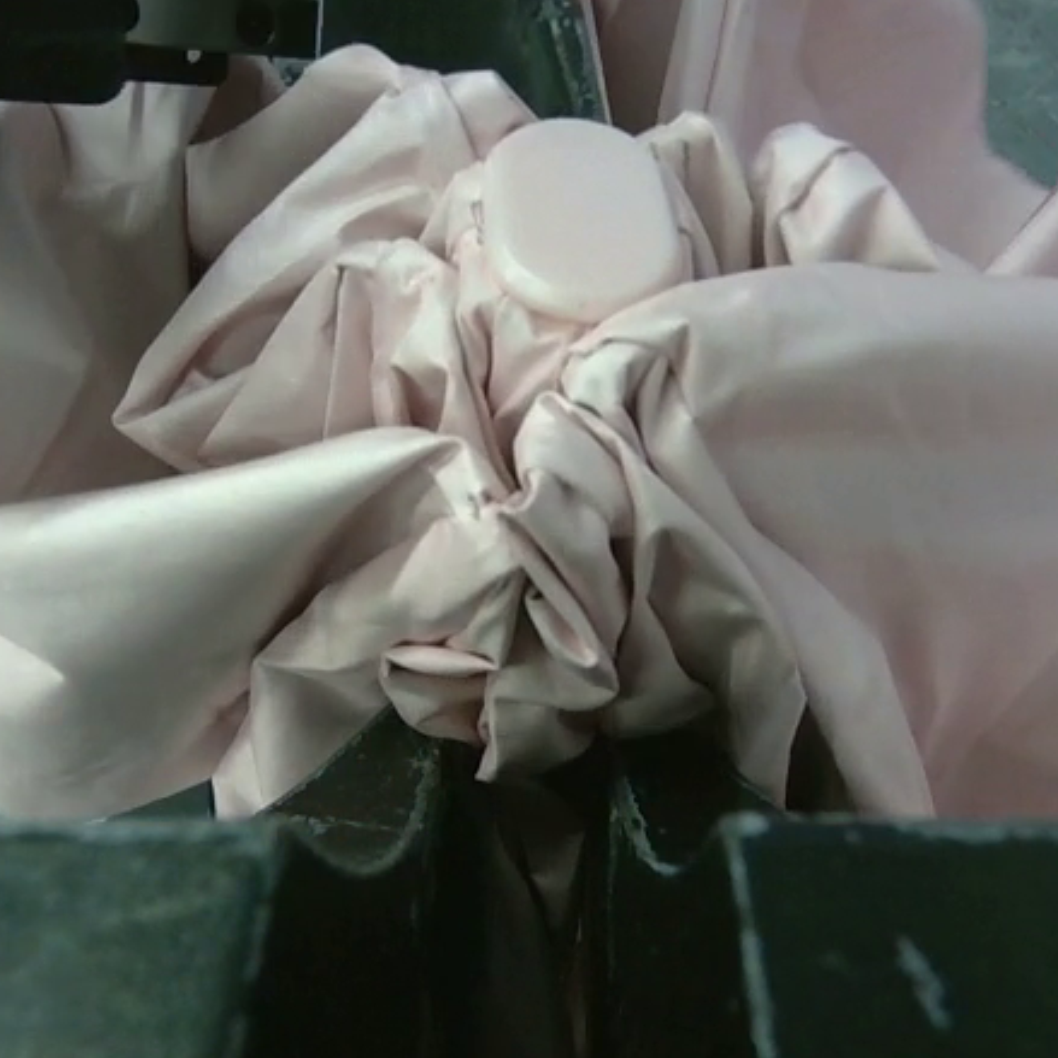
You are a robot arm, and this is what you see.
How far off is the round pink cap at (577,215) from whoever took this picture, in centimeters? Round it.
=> about 10 centimeters
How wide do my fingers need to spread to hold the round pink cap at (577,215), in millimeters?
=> about 21 millimeters
